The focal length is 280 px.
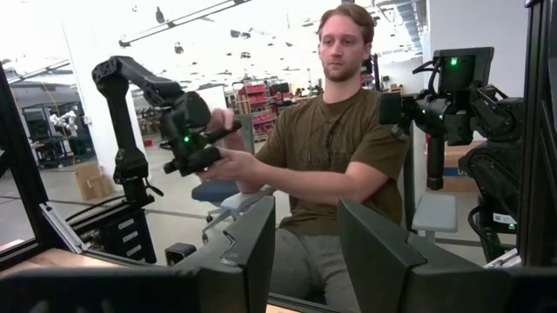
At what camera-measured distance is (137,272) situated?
0.035 m

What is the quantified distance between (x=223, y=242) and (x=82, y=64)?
161.47 inches

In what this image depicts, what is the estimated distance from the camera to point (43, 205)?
0.608 metres

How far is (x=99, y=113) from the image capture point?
3364 mm

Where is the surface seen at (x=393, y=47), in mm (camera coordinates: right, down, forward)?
(1637, -1622, 4064)

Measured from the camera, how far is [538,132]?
9.24 inches

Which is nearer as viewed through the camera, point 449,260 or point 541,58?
point 449,260

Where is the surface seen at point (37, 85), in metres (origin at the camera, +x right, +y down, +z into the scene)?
(-3.482, -1.054, 3.995)

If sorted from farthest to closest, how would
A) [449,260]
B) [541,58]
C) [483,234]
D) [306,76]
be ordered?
1. [306,76]
2. [483,234]
3. [541,58]
4. [449,260]

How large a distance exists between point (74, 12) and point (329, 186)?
3982 millimetres

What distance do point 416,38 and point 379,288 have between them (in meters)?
4.753

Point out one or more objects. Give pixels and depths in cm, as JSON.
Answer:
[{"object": "seated person", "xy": [335, 149], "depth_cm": 69.3}]

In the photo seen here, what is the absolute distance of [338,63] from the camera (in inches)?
26.72

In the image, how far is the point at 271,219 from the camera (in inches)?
3.42

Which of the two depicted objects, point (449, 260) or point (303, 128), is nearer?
point (449, 260)

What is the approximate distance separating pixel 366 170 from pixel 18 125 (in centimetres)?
73.9

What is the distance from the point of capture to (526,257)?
0.891 feet

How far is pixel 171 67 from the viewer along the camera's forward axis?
4237 millimetres
